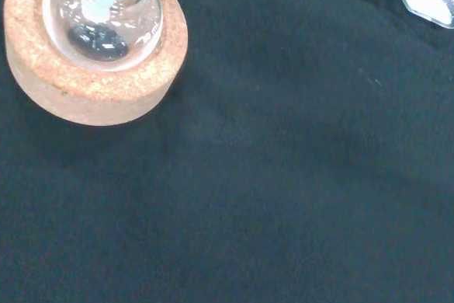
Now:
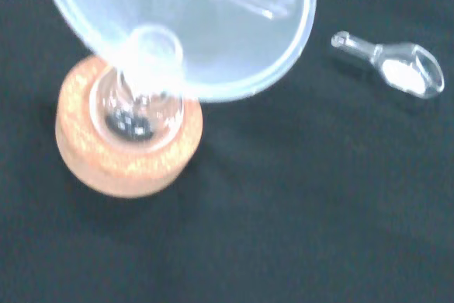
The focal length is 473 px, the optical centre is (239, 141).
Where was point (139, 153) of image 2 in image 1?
[105, 71]
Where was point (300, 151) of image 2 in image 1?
[305, 83]
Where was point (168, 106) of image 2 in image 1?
[142, 14]
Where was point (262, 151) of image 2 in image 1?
[260, 81]
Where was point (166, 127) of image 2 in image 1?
[140, 40]
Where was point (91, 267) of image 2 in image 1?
[48, 205]
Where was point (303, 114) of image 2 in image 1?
[310, 40]
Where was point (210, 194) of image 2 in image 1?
[196, 127]
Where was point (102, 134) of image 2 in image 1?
[57, 45]
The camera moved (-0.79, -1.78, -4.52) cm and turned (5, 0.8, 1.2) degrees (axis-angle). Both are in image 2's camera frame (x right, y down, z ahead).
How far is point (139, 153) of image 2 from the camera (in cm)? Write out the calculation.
Match in image 1: (105, 71)
Lens distortion: small
Corrected for the turn = (105, 71) rotated by (-5, -0.8, -1.2) degrees = (98, 115)
Shift in x = 98 - 139 = -41 px
Pixels from centre = 98 - 239 = -141 px
Depth = (focal length * move right - pixels from centre * move ahead) / shift = (473 * (-0.79) - (-141) * (-4.52)) / (-41) = (-373.67 - 637.32) / (-41) = -1010.99 / (-41) = 24.7 cm
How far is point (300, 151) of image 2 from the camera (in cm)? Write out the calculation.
Match in image 1: (305, 83)
Lens distortion: small
Corrected for the turn = (305, 83) rotated by (-5, -0.8, -1.2) degrees = (297, 123)
Shift in y = 123 - 151 = -28 px
Pixels from centre = 123 - 141 = -18 px
Depth = (focal length * move down - pixels from centre * move ahead) / shift = (473 * (-1.78) - (-18) * (-4.52)) / (-28) = (-841.94 - 81.36) / (-28) = -923.3 / (-28) = 33.0 cm
